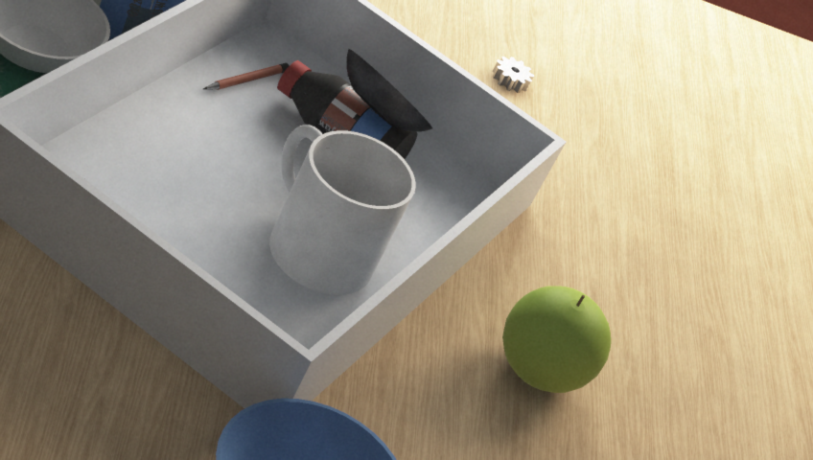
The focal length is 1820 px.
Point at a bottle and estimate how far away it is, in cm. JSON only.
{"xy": [338, 107], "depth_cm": 149.5}
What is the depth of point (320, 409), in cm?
124.5
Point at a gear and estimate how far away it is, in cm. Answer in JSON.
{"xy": [512, 75], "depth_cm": 169.1}
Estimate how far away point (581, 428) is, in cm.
138.9
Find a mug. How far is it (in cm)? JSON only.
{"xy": [335, 224], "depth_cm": 134.3}
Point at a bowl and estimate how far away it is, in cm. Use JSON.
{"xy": [50, 32], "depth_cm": 149.2}
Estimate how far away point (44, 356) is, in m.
1.238
